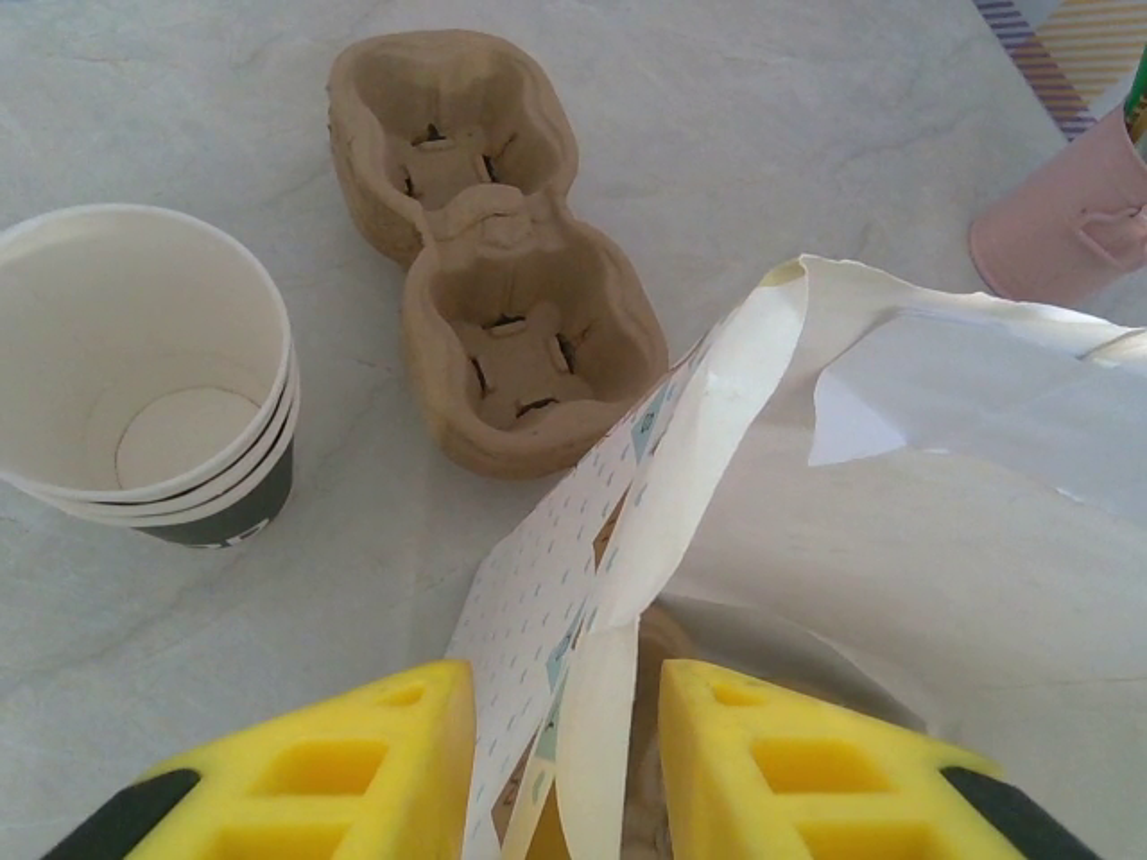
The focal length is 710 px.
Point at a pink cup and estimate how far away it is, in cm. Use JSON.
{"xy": [1065, 233], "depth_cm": 43.5}
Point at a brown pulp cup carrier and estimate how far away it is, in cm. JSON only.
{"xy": [534, 341], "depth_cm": 33.9}
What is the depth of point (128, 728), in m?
0.277
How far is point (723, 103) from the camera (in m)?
0.487
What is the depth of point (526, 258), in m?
0.312
